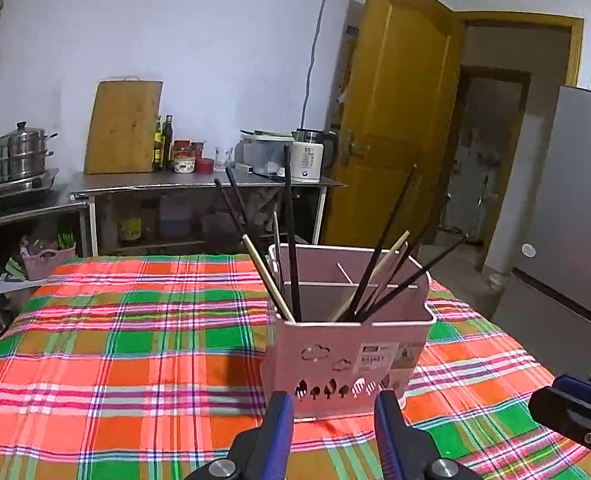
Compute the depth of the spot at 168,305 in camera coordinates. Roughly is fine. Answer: around 46 centimetres
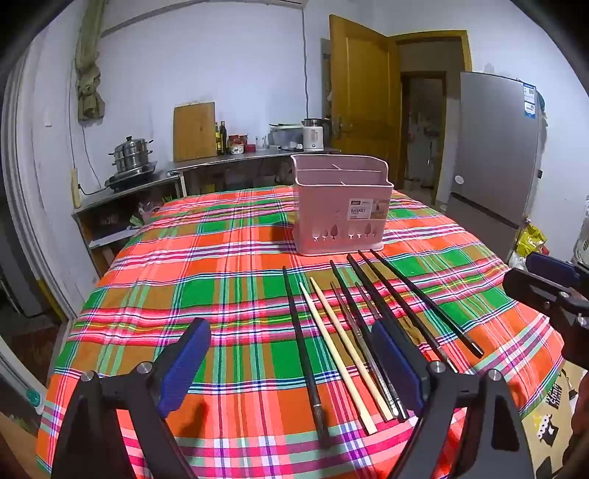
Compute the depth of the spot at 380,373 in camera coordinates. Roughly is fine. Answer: around 18 centimetres
